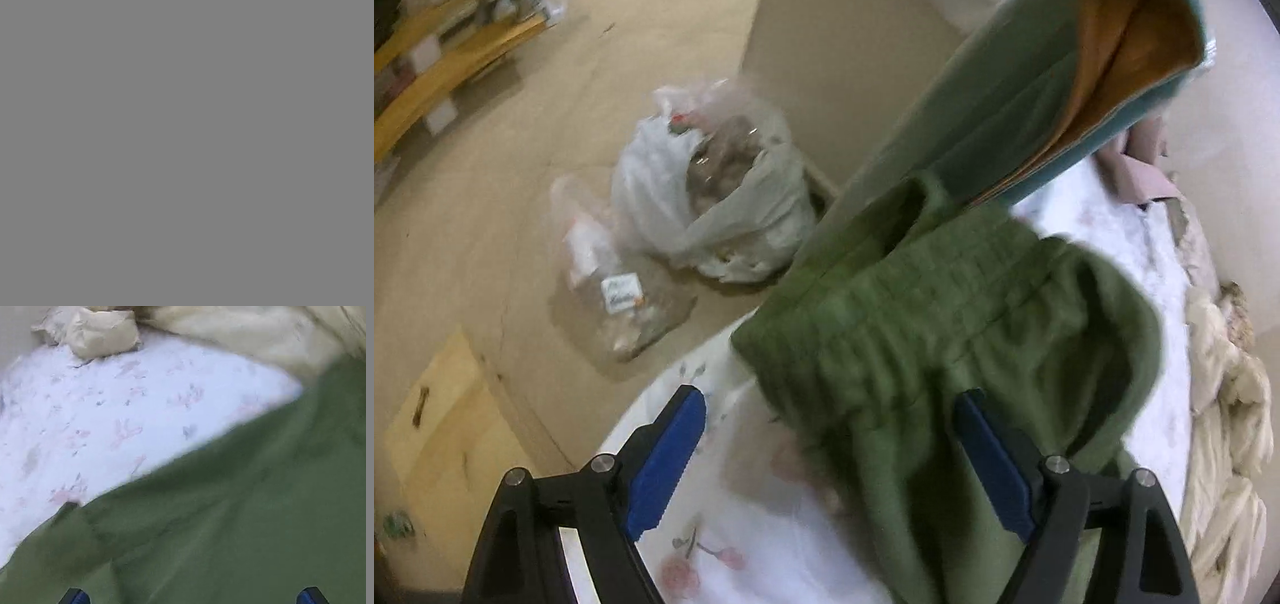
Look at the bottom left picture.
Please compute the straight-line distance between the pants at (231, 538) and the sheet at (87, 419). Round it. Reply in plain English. The distance from the pants at (231, 538) to the sheet at (87, 419) is 35 cm.
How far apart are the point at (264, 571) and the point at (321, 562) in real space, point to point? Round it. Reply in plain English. A straight line from the point at (264, 571) to the point at (321, 562) would be 4 cm long.
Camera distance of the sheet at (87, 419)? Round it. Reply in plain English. The sheet at (87, 419) appears at a camera distance of 50 cm.
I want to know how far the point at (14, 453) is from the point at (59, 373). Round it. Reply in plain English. The distance of the point at (14, 453) from the point at (59, 373) is about 31 cm.
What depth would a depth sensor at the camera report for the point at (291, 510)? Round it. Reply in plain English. The point at (291, 510) lies at roughly 24 cm from the camera.
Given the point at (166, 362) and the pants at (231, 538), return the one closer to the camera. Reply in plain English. Between the point at (166, 362) and the pants at (231, 538), the lens is nearest to the pants at (231, 538).
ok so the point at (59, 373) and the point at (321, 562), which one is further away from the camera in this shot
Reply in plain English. Measured from the camera, the farther of the point at (59, 373) and the point at (321, 562) is the point at (59, 373).
